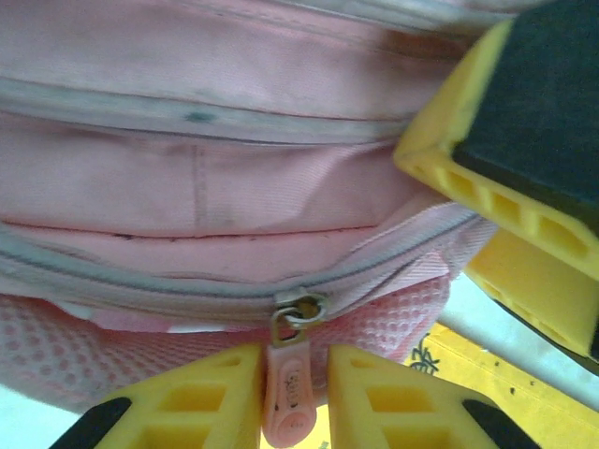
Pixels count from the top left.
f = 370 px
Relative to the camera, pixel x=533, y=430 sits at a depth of one hundred sixty-eight millimetres.
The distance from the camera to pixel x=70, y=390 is seventy-seven millimetres.
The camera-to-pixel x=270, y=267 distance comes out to ninety-one millimetres.
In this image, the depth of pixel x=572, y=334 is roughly one hundred eleven millimetres.
